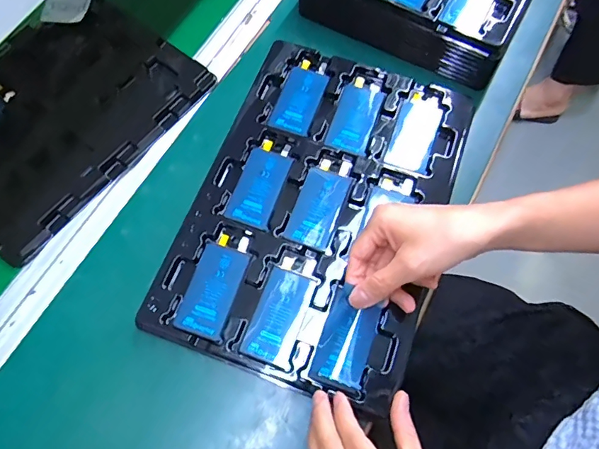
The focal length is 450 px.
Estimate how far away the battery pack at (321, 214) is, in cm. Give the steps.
Endpoints: (330, 172), (304, 245)
Physical size ~ 7.6 cm
Size in pixels = sqrt((330 - 304)**2 + (245 - 172)**2) = 77 px
Depth = focal length * physical size / size in pixels = 450 * 7.6 / 77 = 44.4 cm
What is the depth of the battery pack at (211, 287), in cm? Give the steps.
Endpoints: (226, 247), (194, 334)
Physical size ~ 8.4 cm
Size in pixels = sqrt((226 - 194)**2 + (334 - 247)**2) = 93 px
Depth = focal length * physical size / size in pixels = 450 * 8.4 / 93 = 40.6 cm
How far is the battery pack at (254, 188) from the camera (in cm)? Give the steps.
Endpoints: (271, 152), (245, 224)
Physical size ~ 7.7 cm
Size in pixels = sqrt((271 - 245)**2 + (224 - 152)**2) = 77 px
Depth = focal length * physical size / size in pixels = 450 * 7.7 / 77 = 45.0 cm
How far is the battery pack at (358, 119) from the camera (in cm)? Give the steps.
Endpoints: (366, 86), (343, 151)
Physical size ~ 7.3 cm
Size in pixels = sqrt((366 - 343)**2 + (151 - 86)**2) = 69 px
Depth = focal length * physical size / size in pixels = 450 * 7.3 / 69 = 47.6 cm
